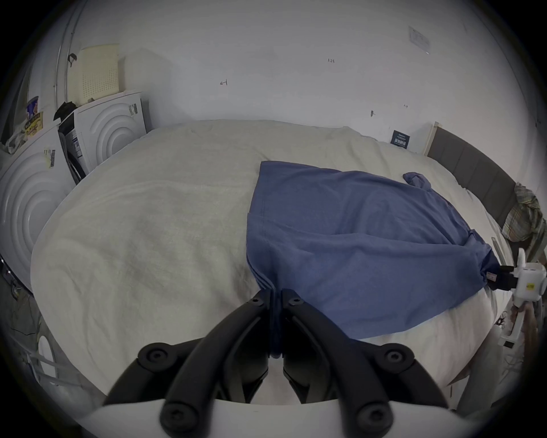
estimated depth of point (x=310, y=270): 7 inches
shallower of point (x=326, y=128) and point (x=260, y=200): point (x=260, y=200)
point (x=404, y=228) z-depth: 9 inches
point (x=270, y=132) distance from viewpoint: 24 inches
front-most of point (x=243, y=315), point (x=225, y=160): point (x=243, y=315)
